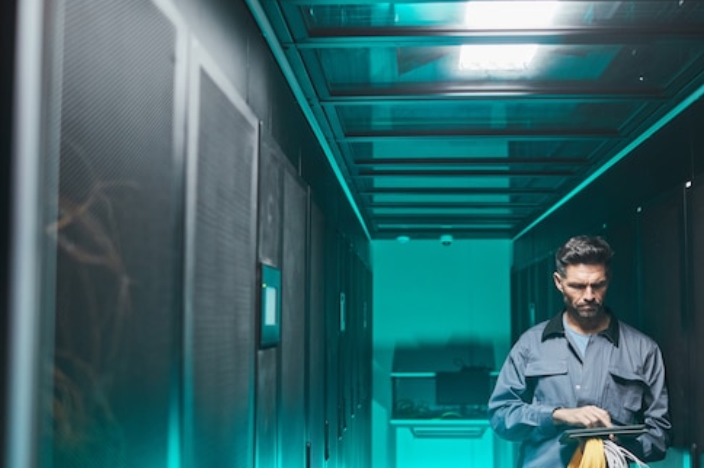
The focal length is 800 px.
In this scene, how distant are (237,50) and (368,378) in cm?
620

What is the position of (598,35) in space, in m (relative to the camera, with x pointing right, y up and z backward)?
(0.83, 0.67, -2.68)

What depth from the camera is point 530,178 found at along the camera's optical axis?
17.7ft

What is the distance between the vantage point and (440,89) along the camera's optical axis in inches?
133

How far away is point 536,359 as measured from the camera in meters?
3.38

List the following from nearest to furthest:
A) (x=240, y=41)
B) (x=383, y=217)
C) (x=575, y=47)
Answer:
(x=240, y=41) → (x=575, y=47) → (x=383, y=217)

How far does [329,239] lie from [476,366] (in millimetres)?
4174

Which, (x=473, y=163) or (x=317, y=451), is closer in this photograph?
(x=317, y=451)

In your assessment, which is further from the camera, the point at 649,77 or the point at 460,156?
the point at 460,156

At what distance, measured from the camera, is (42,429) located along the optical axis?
0.99 meters

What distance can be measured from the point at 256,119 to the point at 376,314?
651 cm

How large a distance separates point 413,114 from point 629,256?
1.34m

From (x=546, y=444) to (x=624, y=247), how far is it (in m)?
1.35

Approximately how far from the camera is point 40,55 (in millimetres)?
983

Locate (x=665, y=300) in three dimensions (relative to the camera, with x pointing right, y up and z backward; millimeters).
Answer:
(1406, -296, -3519)

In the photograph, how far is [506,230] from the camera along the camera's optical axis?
8.11 metres

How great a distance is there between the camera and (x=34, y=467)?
37.9 inches

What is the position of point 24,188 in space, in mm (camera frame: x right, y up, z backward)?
(-380, 53, -944)

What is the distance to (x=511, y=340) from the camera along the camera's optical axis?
8609 mm

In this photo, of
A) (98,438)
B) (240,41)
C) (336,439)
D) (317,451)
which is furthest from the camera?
(336,439)

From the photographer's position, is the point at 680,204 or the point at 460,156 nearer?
the point at 680,204

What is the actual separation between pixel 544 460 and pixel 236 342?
5.66 ft

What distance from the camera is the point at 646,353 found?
328 centimetres
